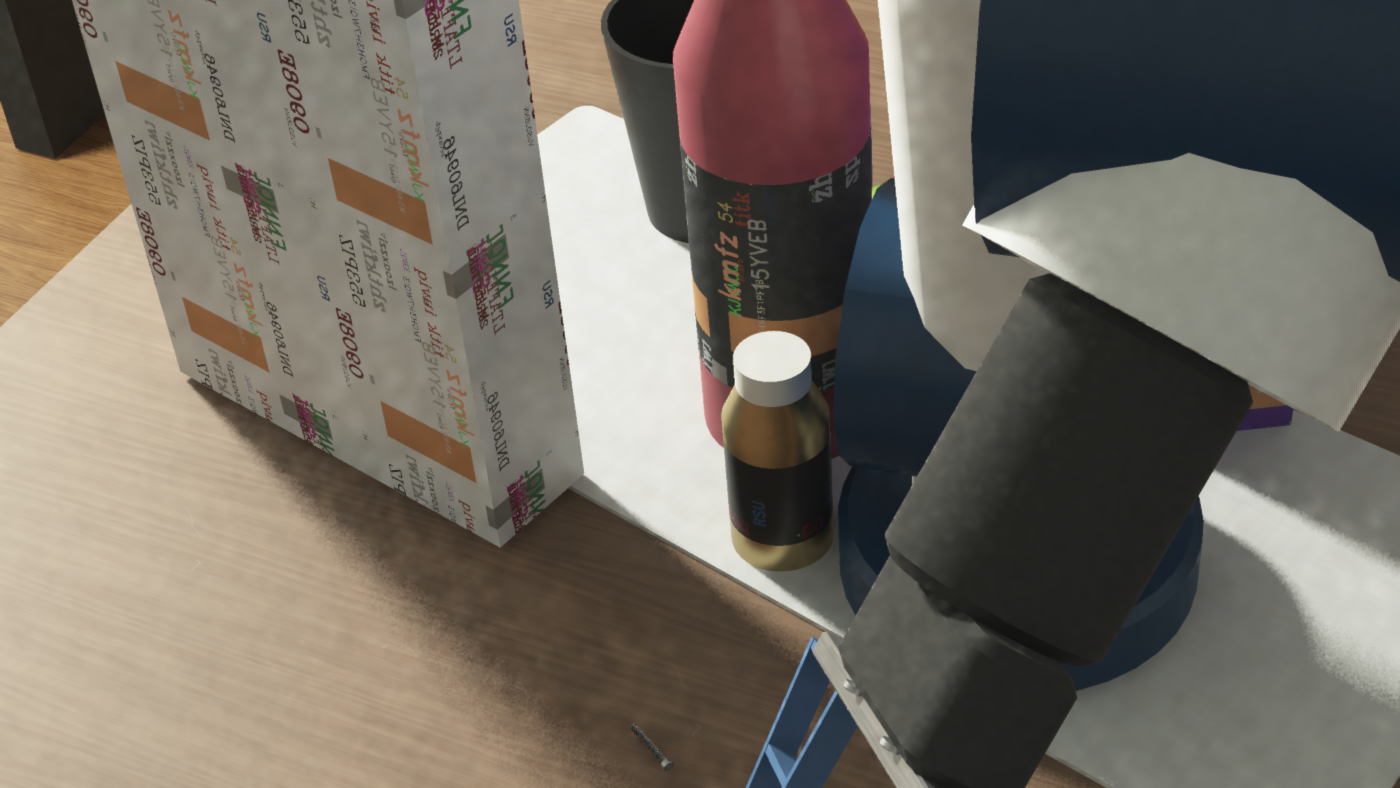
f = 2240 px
Calculate the distance from the bolt at (652, 748) to the surface at (245, 68).
=> 11.8 in.
What's the camera depth reading for the bottle at (777, 455)?
=> 34.3 in.
I wonder if the surface at (668, 410) is further away from the camera than the bolt at (652, 748).
=> Yes.
Determine the distance from the bottle at (777, 455) to the surface at (897, 102).
=> 8.1 in.
How far away from the viewer does the surface at (575, 451) sit?
=> 37.5 in.
